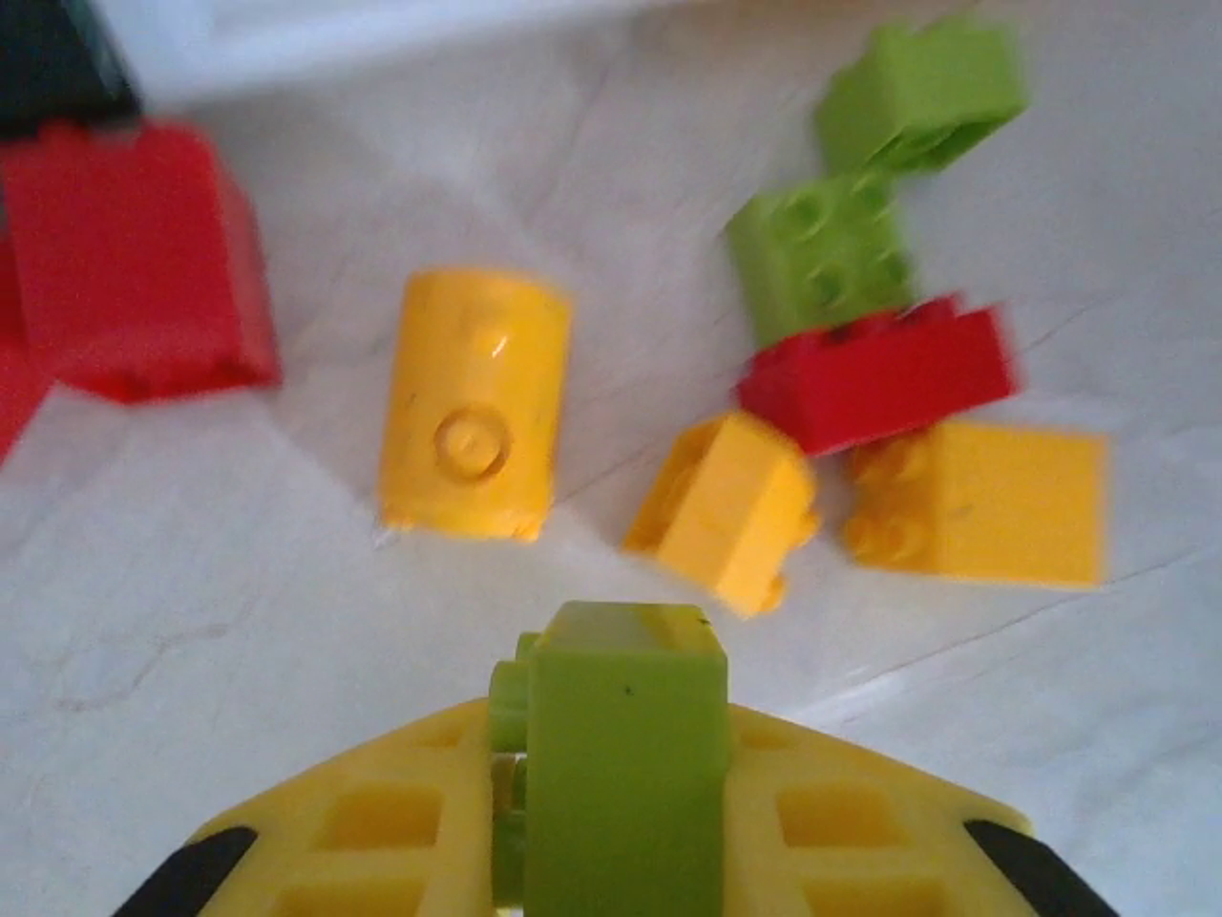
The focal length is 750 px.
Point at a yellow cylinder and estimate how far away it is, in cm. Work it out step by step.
Pixel: (472, 415)
Edge pixels: (460, 536), (488, 270)
Size in the image = sqrt((488 - 460)**2 + (536 - 270)**2) = 267 px
Actual size ~ 4.7 cm
Depth = focal length * actual size / size in the image = 750 * 4.7 / 267 = 13.2 cm
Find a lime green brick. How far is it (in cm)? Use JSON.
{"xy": [930, 90], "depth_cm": 15.2}
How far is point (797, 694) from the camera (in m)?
0.170
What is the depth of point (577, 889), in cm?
6.4
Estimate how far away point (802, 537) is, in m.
0.159
